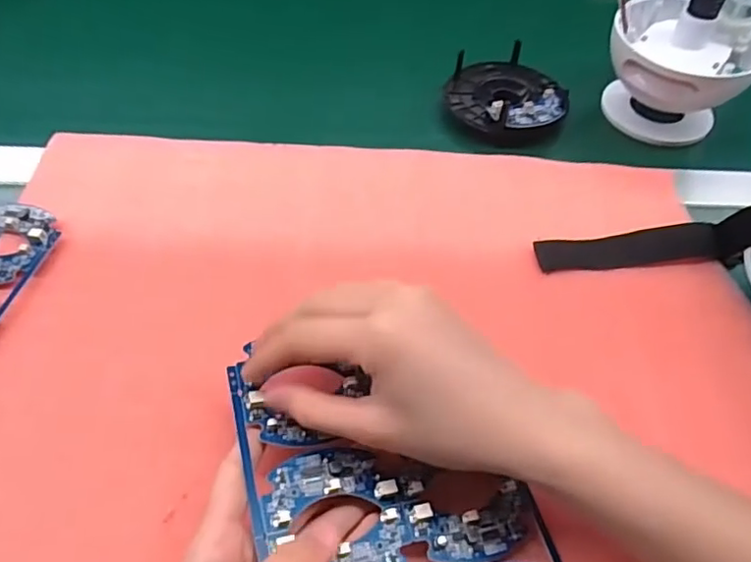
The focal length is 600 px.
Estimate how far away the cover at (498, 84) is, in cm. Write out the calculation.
Edge pixels: (443, 93), (568, 93)
Actual span ~ 10.7 cm
Span in pixels = 568 - 443 = 125 px
Distance from the camera = focal length * actual span / span in pixels = 600 * 10.7 / 125 = 51.4 cm
